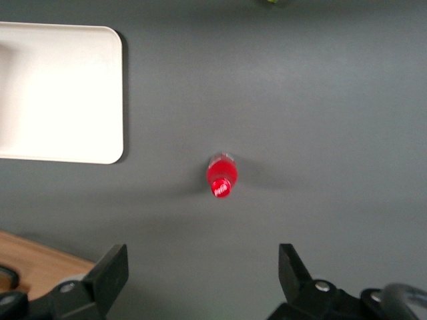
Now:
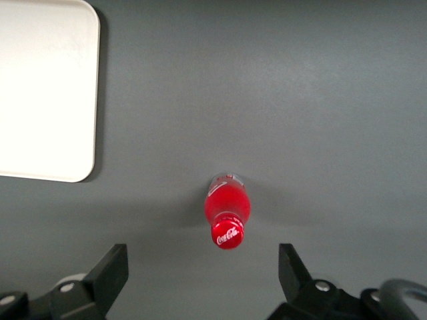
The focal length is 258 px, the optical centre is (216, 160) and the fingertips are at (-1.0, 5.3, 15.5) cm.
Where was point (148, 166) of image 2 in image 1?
[162, 149]
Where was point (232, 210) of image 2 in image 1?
[223, 176]
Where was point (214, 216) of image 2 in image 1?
[212, 180]
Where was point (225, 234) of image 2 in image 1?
[219, 188]
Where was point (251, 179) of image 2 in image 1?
[240, 156]
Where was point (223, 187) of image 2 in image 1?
[218, 161]
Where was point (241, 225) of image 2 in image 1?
[229, 184]
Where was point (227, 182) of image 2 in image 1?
[221, 158]
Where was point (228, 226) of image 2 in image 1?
[221, 183]
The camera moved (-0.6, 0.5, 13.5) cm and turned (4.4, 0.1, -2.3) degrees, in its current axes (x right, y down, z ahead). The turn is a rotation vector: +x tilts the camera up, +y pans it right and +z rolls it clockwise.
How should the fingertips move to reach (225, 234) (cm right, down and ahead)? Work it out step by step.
Same point in image 1: (219, 188)
Lens distortion: small
Corrected for the turn = (219, 188) rotated by (-4.4, -0.1, 2.3) degrees = (217, 208)
Disparity in y = 208 - 234 = -26 px
Pixels from centre = 208 - 160 = 48 px
Depth = (focal length * move down - pixels from centre * move ahead) / disparity = (258 * 0.5 - 48 * 13.5) / (-26) = (129 - 648) / (-26) = -519 / (-26) = 20.0 cm
Right of the camera = (x - centre x) * depth / focal length = (225 - 216) * 20.0 / 258 = 0.7 cm
Down from the camera = (y - centre y) * depth / focal length = (234 - 160) * 20.0 / 258 = 5.7 cm
Offset = (right, down, depth) - fingertips = (0.7, 5.7, 20.0) - (-1.0, 5.3, 15.5) = (1.7, 0.4, 4.5) cm
If I closed now, would that point be between the fingertips? no
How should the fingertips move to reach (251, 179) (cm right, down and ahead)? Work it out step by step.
Same point in image 1: (240, 156)
Lens distortion: small, but there's too little parallax to triangulate reliably
Estimated depth: about 37.9 cm
Right of the camera = (x - centre x) * depth / focal length = (251 - 216) * 37.9 / 258 = 5.1 cm
Down from the camera = (y - centre y) * depth / focal length = (179 - 160) * 37.9 / 258 = 2.8 cm
Offset = (right, down, depth) - fingertips = (5.1, 2.8, 37.9) - (-1.0, 5.3, 15.5) = (6.1, -2.5, 22.4) cm
If I closed now, would that point be between the fingertips? no
